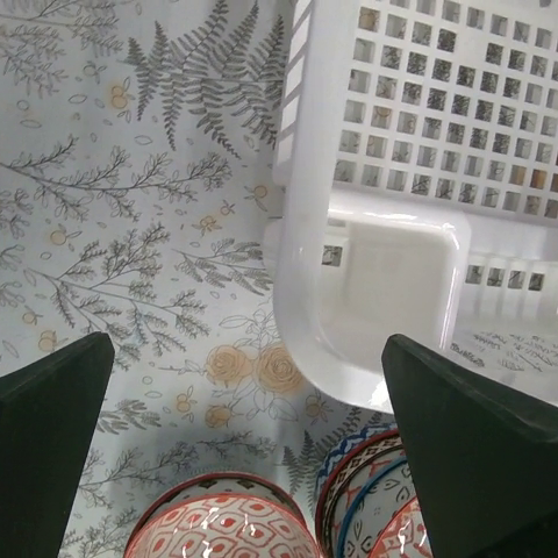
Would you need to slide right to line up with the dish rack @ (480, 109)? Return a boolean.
true

